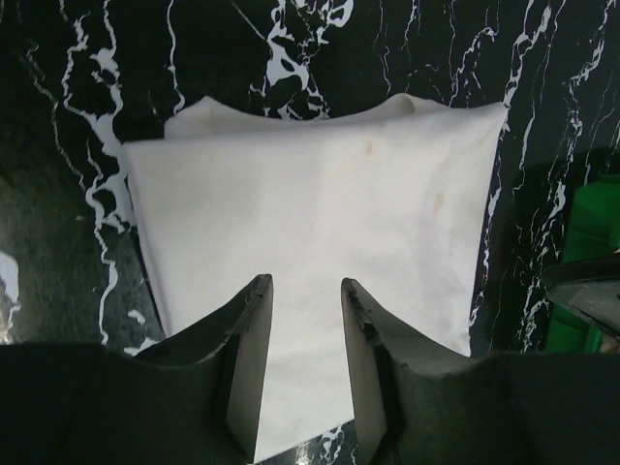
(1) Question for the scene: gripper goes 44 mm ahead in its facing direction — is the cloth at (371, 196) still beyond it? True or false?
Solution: True
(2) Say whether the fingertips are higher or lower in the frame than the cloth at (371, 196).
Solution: Lower
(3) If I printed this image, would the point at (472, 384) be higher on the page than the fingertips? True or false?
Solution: False
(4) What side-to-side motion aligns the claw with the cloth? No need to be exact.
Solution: Right: 39 mm
